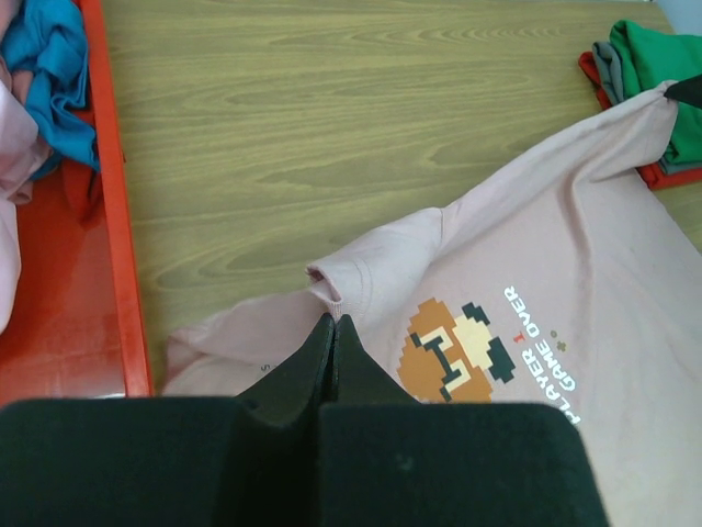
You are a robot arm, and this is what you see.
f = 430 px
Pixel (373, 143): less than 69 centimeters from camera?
yes

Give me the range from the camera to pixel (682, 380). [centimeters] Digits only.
46.0

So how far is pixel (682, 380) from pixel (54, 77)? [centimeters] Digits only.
64.2

